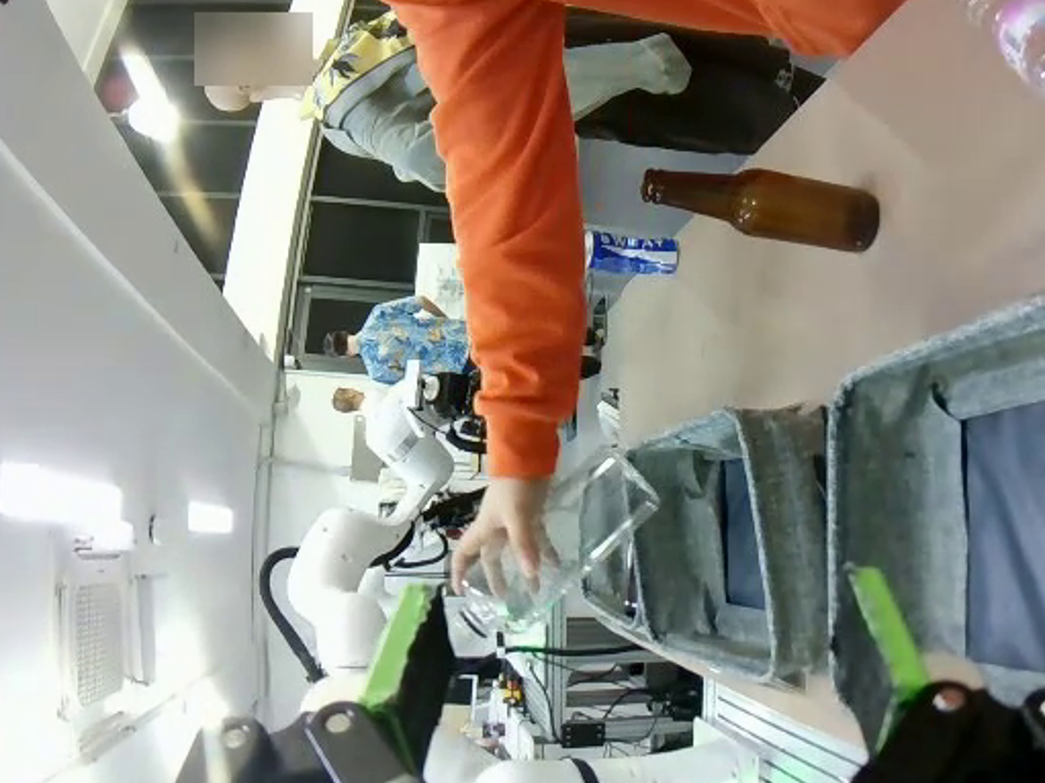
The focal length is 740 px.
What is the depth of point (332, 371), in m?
5.594
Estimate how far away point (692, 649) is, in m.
0.697
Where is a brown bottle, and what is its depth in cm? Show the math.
Position in the image: (765, 203)
Edges: (755, 236), (766, 170)
Size in the image = √((766 − 755)² + (236 − 170)²) = 67 px
Actual size ≈ 5.3 cm
Depth = focal length × actual size ÷ size in the image = 740 × 5.3 ÷ 67 = 58.5 cm
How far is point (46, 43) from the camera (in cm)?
165.2
